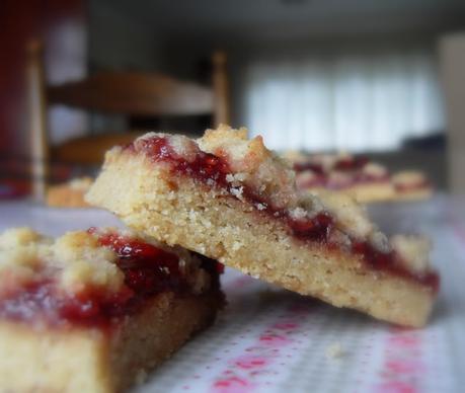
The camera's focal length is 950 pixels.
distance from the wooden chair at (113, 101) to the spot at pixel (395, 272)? roughly 115.8 centimeters
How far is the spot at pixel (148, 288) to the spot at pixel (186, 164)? roughly 11.7 centimeters
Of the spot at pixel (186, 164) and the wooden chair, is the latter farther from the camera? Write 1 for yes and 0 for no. 1
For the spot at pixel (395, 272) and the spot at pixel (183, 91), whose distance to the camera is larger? the spot at pixel (183, 91)
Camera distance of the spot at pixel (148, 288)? roughly 83.7 centimeters
